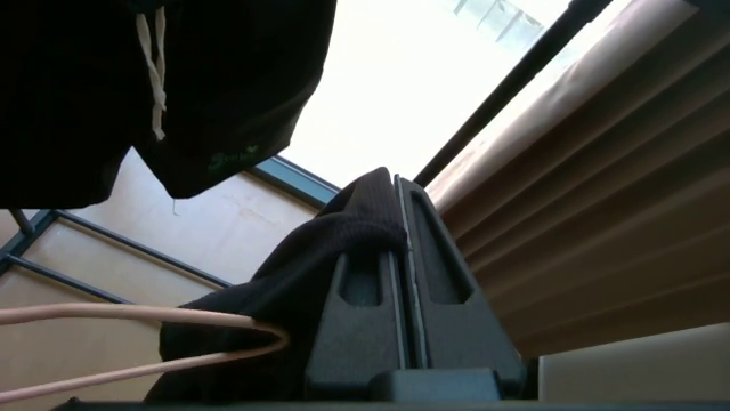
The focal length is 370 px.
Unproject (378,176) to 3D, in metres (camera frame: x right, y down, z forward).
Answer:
(0.006, -0.010, 0.124)

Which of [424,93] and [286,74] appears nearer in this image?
[286,74]

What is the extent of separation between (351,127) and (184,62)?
84.3cm

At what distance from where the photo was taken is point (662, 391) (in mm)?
1011

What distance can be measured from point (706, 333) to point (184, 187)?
53.50 inches

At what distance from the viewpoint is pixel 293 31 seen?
1.550ft

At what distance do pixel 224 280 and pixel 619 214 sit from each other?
110.6 centimetres

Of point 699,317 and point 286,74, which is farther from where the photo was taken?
point 699,317

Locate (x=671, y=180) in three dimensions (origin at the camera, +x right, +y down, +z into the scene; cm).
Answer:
(59.2, -5.2, 69.7)

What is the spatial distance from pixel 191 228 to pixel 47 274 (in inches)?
15.55

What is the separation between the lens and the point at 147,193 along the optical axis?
4.111 ft

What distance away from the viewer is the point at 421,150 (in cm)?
123.7

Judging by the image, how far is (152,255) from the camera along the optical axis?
3.831ft

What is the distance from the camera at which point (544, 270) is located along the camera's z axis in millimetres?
972

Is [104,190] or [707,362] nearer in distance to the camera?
[104,190]

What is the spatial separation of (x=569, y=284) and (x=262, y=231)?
1010 mm

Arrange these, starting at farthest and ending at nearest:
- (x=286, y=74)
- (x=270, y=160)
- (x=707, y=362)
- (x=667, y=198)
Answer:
(x=270, y=160) → (x=707, y=362) → (x=667, y=198) → (x=286, y=74)

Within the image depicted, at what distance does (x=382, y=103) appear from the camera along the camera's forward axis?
1144mm

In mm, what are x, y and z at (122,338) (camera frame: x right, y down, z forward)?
(-673, 369, 1044)

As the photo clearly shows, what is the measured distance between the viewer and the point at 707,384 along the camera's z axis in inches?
37.16

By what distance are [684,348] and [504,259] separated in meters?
0.573

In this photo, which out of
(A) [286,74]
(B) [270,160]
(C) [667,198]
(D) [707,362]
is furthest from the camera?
(B) [270,160]

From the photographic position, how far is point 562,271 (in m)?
1.017
